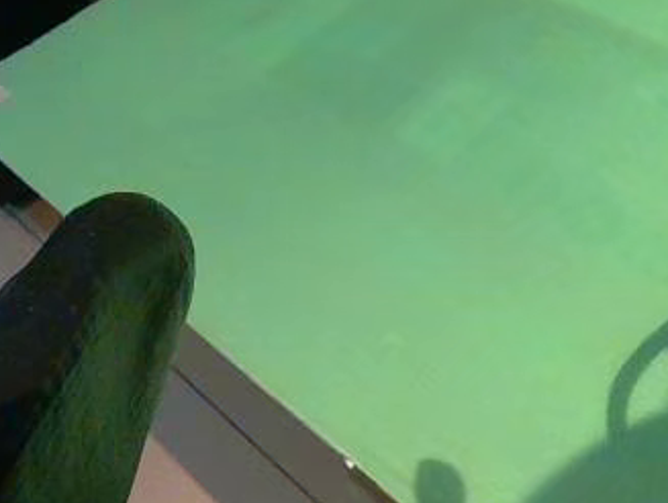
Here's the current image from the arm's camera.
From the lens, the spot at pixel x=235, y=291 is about 31.3 cm away.
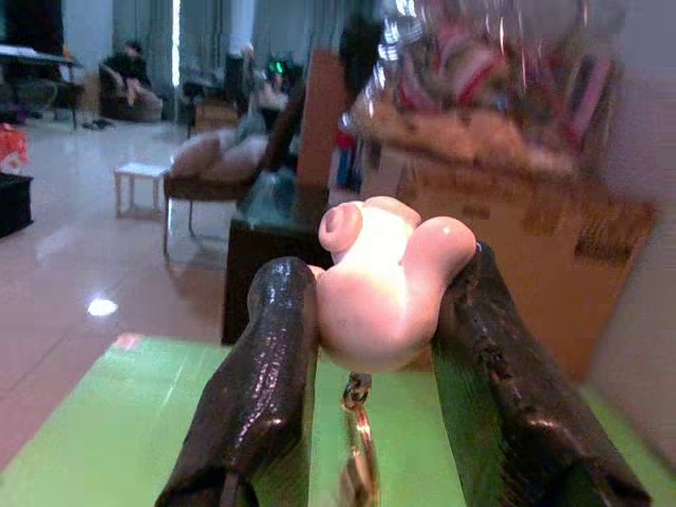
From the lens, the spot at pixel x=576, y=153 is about 60.3 cm away.
